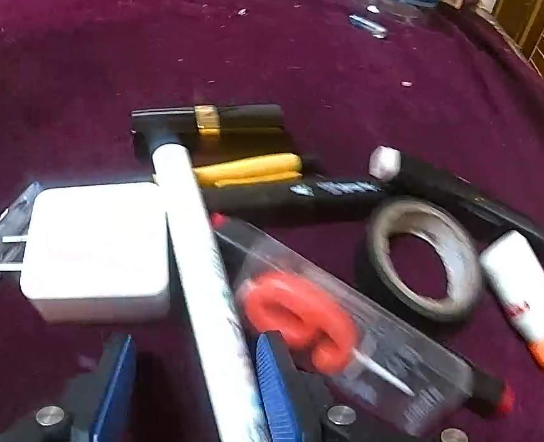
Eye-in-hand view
### What is the depth separation between the long white marker pen @ (214,307) and the spot at (501,356), the farther of the two in inches?
1.4 inches

### What distance separates the spot at (338,197) from the camera in inches?
6.4 inches

### Which is closest to the camera between the spot at (419,51) and the spot at (386,437)?
The spot at (386,437)

### Which of the two, the maroon-clothed counter @ (88,37) or the spot at (211,203), is further from the camera?
The maroon-clothed counter @ (88,37)

### Depth to the spot at (362,51), please. Report lengths in inches.
10.9 inches

### From where this photo was taken, how far away is the spot at (480,226) in inches?
6.8 inches

